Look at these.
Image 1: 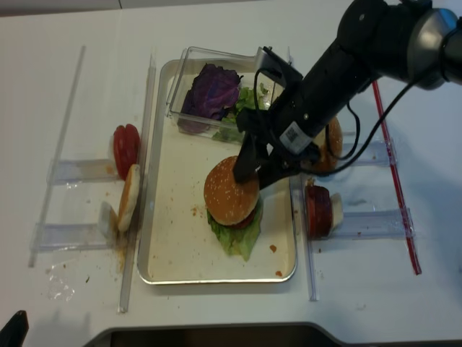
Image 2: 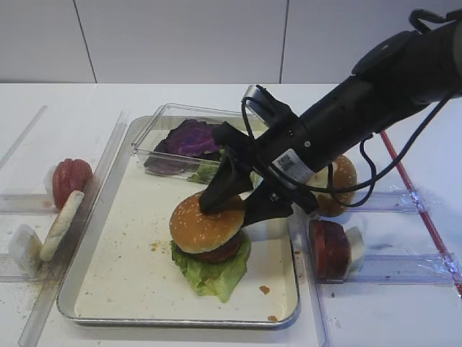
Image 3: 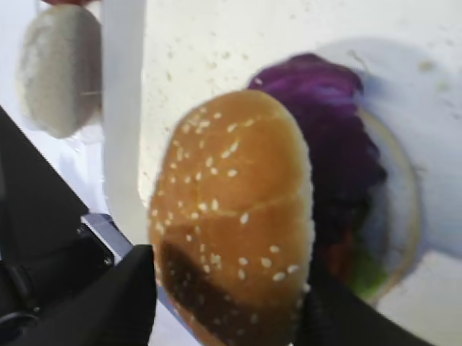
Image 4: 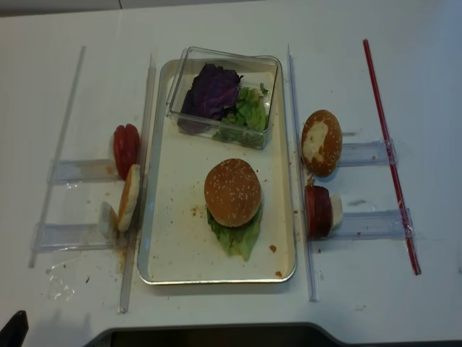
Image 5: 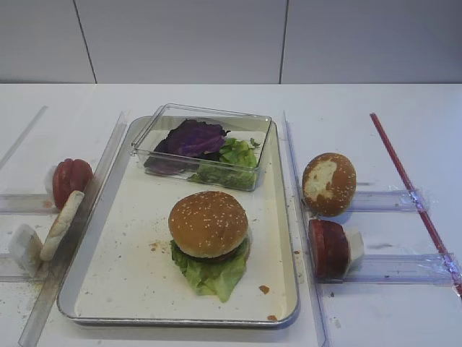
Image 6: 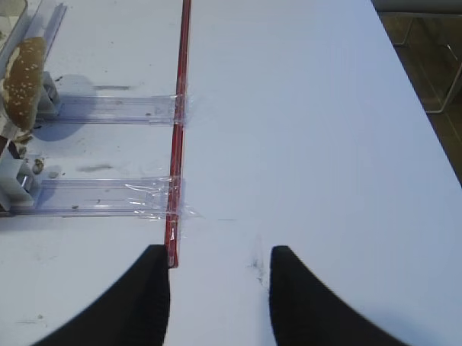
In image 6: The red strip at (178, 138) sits 270 millimetres from the gripper's fingertips.
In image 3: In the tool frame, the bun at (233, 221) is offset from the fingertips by 3 millimetres to the right, 31 millimetres up and 20 millimetres back.
